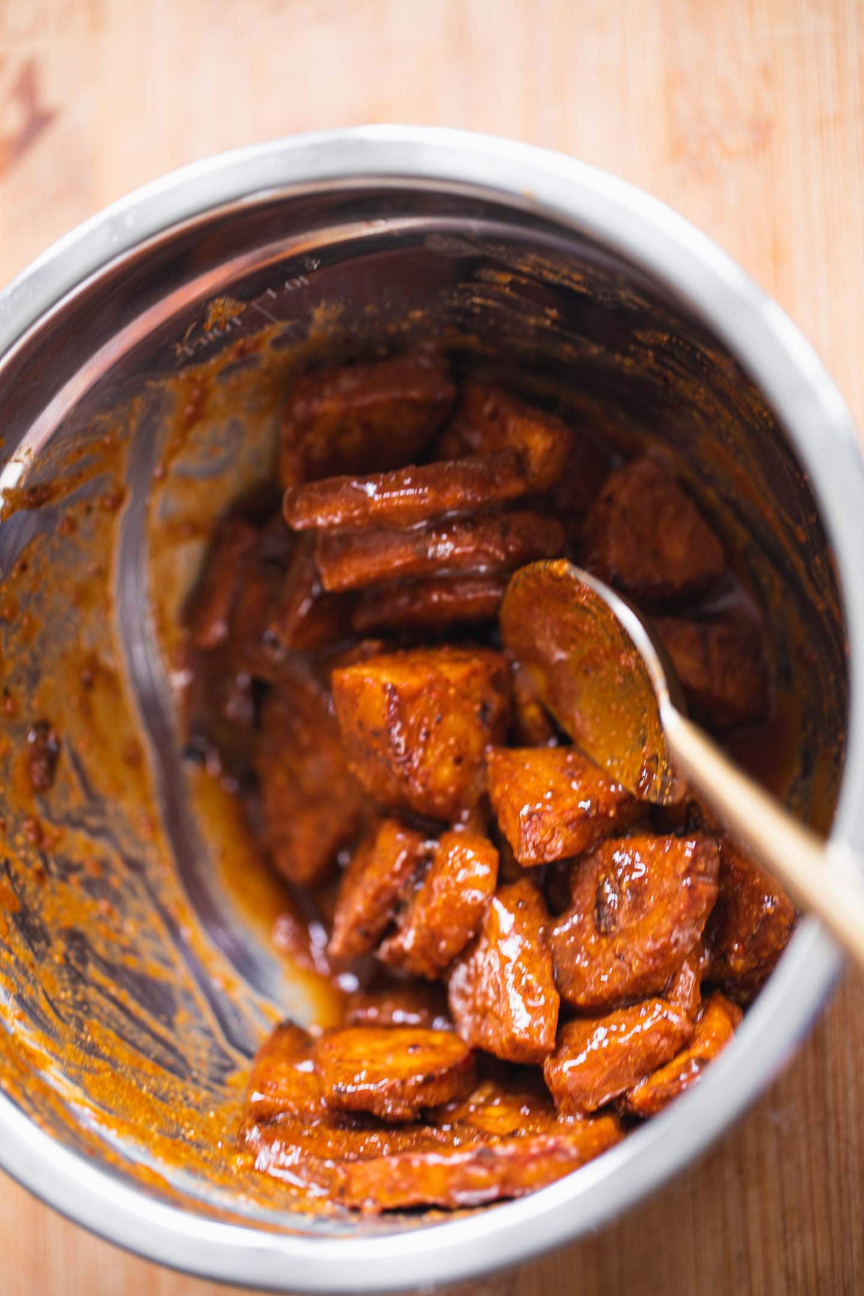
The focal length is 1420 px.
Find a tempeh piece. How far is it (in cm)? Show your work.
Location: (474, 1168)
Opposite edges: (337, 1196), (620, 1137)
Apparent size = √((620 - 337)² + (1196 - 1137)²) = 289 px
Actual size ≈ 6.0 cm
Distance from the camera = focal length × actual size / apparent size = 1420 × 6.0 / 289 = 29.5 cm
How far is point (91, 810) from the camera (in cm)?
38.6
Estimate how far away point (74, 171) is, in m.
0.393
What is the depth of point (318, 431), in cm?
36.6
